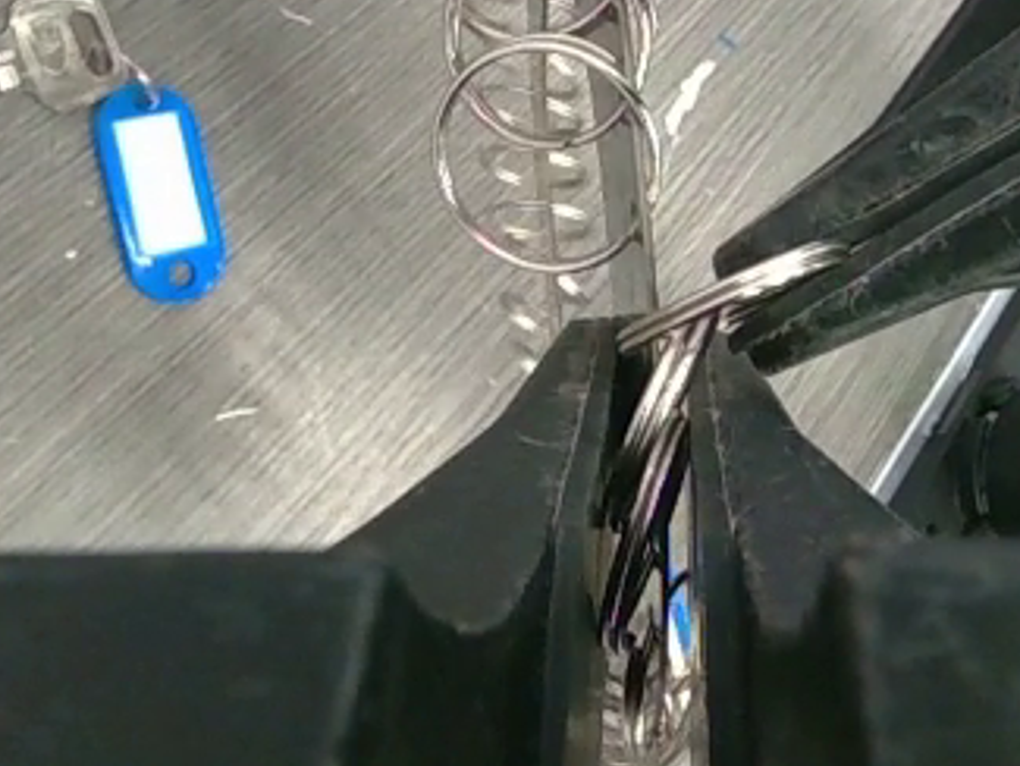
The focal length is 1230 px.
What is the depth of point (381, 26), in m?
0.31
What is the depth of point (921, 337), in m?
0.46
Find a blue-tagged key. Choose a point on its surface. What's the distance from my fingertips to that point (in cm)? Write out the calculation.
Where the fingertips would meet: at (640, 349), depth ≈ 14.9 cm
Blue-tagged key: at (167, 233), depth ≈ 26.8 cm
Ahead = object depth − fingertip depth = 26.8 − 14.9 = 11.9 cm
Right of the fingertips ≈ -10.5 cm
Down from the fingertips ≈ -1.2 cm
Total distance = √(ahead² + right² + down²) = √(11.9² + (-10.5)² + (-1.2)²) = 15.9 cm
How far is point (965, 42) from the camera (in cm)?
14.5
